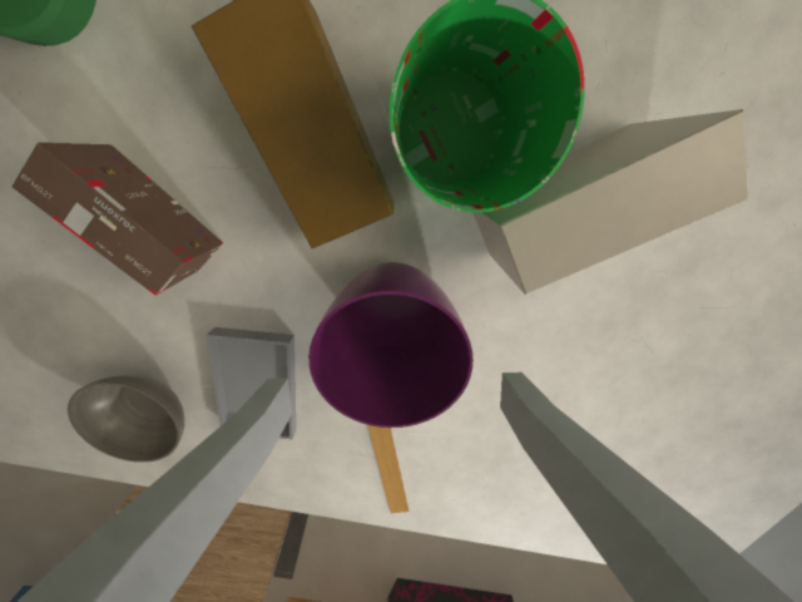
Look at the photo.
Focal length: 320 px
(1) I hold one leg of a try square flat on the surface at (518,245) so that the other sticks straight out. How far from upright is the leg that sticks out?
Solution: approximately 0 deg
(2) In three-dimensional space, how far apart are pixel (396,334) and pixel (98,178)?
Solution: approximately 21 centimeters
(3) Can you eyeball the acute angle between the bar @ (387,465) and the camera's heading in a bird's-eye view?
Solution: approximately 8 deg
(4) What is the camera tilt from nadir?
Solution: approximately 24 deg
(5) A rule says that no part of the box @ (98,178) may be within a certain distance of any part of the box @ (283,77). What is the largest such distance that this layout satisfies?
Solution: approximately 8 centimeters
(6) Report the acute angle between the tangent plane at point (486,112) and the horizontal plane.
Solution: approximately 0 deg
